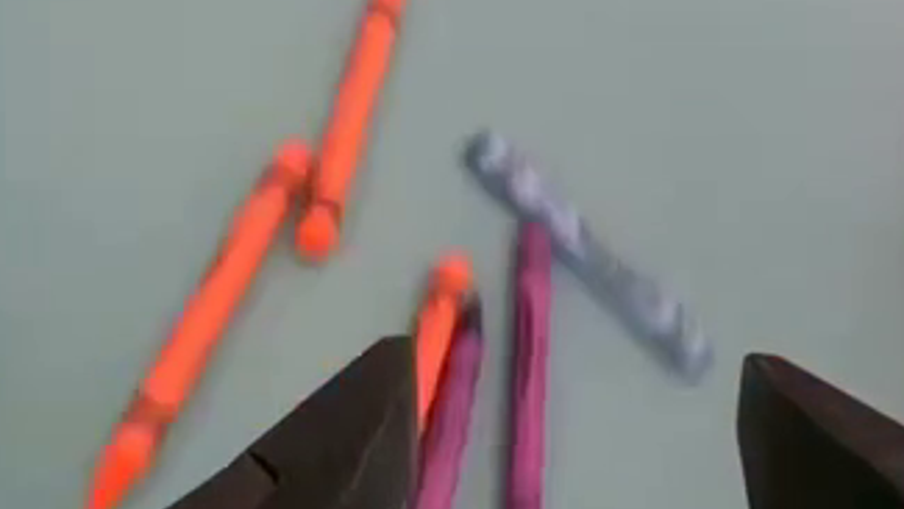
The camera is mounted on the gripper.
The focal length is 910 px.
[request] If the orange crayon at [368, 65] and the purple-pink crayon at [529, 385] were packed into a tray keeping their left-to-right order from the photo, which end would the orange crayon at [368, 65] go in, left or right?
[reply] Left.
[request] For someone facing the lens head-on, which arm, right or left, could reach the blue-grey paper-wrapped crayon at [657, 318] without crossing their body?
[reply] Left.
[request] Which arrow key, left or right, moves a cursor on this image from the orange crayon at [368, 65] toward the blue-grey paper-wrapped crayon at [657, 318]?
[reply] Right.
